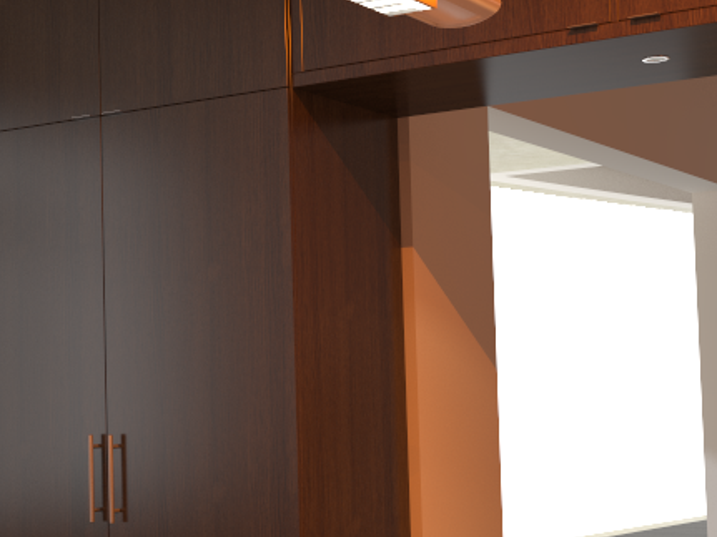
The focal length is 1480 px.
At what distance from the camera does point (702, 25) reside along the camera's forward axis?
3509 mm

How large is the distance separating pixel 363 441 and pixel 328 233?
611 millimetres

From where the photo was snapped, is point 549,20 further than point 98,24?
No

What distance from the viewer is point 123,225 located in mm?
4253

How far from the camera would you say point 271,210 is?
4.01 meters

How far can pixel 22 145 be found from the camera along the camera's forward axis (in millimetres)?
4457

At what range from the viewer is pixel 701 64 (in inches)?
155

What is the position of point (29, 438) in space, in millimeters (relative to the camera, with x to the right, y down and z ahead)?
(-996, 514, 4390)

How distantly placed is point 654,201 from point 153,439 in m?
9.49

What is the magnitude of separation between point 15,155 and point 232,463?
1213mm

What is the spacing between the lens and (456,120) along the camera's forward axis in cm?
486

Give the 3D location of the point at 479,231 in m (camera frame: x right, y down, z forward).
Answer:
(0.40, -0.12, 4.96)

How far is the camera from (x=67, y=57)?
14.4 feet

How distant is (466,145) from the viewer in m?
4.91

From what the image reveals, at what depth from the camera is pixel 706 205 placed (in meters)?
7.81

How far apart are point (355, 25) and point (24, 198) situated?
3.97ft

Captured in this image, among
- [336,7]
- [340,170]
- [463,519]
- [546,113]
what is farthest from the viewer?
[546,113]

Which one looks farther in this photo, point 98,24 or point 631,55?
point 98,24

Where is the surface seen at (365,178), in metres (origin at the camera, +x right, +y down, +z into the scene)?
(0.02, -0.26, 4.36)

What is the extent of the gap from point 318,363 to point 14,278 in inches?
41.2

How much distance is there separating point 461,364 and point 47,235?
138cm

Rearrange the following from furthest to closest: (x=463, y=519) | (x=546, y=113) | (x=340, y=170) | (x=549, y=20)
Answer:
(x=546, y=113) → (x=463, y=519) → (x=340, y=170) → (x=549, y=20)

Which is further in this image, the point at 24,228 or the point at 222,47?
the point at 24,228
